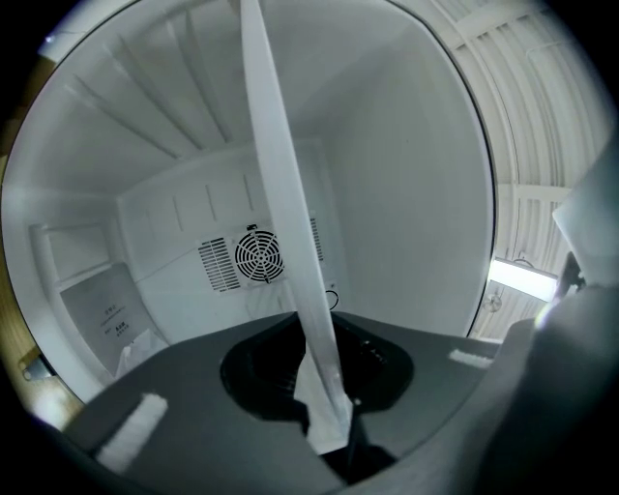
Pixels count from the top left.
**Tell me how far into the scene the spot at (232, 218) sits, measured from the camera. In cm, please.**
16.2 cm or so.

**Not the pixel distance, the real one: how far is the spot at (212, 254) from the spot at (216, 188)? In cm, please.**
Approximately 8.3 cm.

**How far back from the lens is the spot at (216, 188)? In cm, please.**
It's 15.4 cm away.

**What is the distance between the spot at (232, 218) and the spot at (197, 280), measured point to point? In cm, please.**
Looks like 10.0 cm.

**dist the spot at (217, 185) to the spot at (207, 280)? In cm, please.**
Approximately 12.4 cm.

**Depth reading at the spot at (197, 280)? In cm, please.**
It's 16.4 cm away.

**Please verify whether the lens is less than 9.3 cm from the spot at (207, 280). (Y/N)**
N

